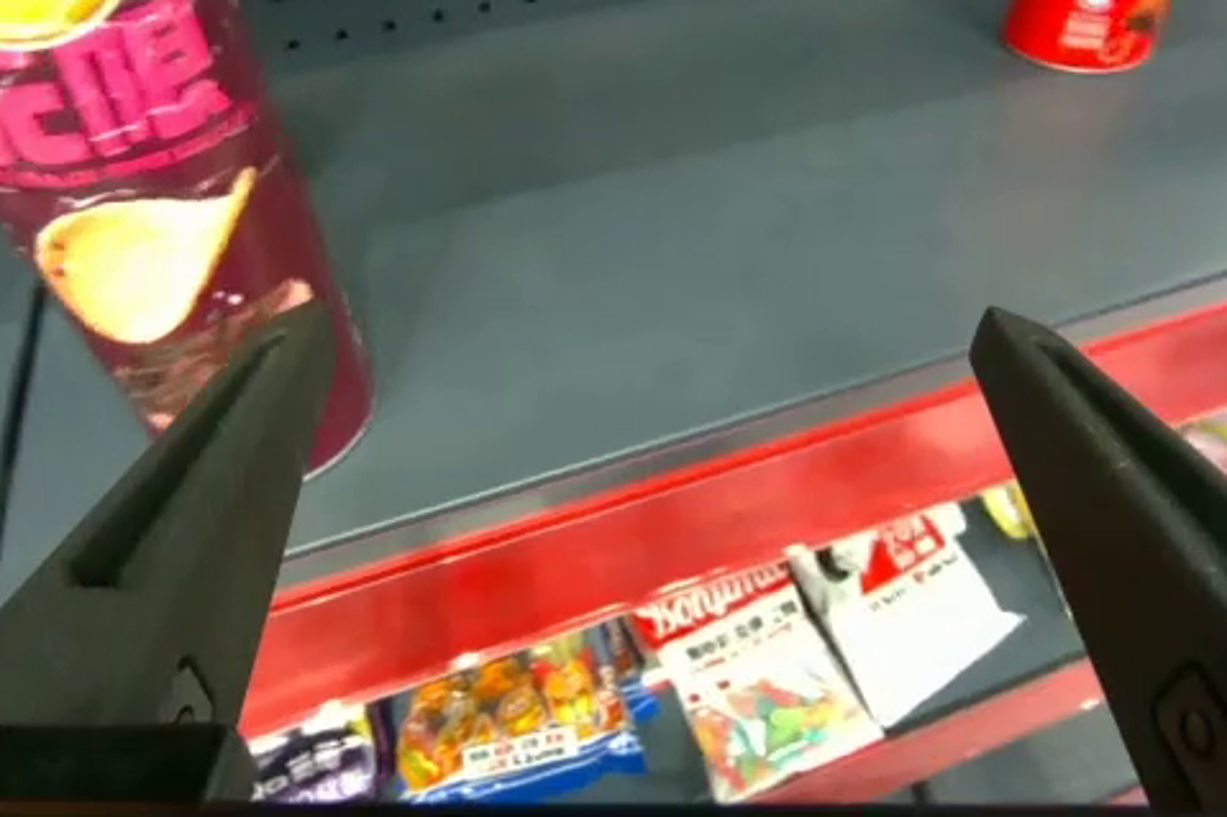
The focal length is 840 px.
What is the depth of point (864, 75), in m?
0.398
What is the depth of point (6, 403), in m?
0.277
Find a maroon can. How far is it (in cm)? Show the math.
Location: (137, 177)
Edges: (1, 219), (250, 39)
Span in the image = √((250 − 1)² + (219 − 39)²) = 307 px
Real span ≈ 6.4 cm
Distance = focal length × real span ÷ span in the image = 840 × 6.4 ÷ 307 = 17.5 cm
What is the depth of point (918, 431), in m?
0.258
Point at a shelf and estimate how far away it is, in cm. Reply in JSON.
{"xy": [754, 203], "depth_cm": 33.0}
